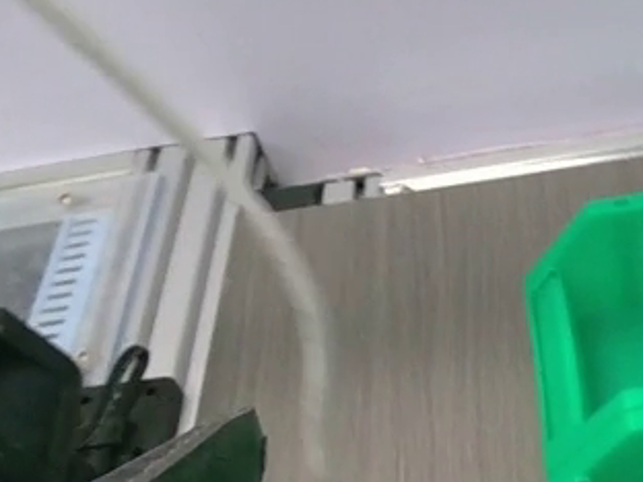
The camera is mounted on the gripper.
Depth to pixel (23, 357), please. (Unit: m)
0.404
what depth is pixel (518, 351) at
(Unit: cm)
47.4
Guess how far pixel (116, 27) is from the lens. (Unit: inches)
24.6
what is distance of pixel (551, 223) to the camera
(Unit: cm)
52.9
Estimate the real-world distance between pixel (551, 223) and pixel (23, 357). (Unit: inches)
11.6
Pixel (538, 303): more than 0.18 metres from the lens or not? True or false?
true
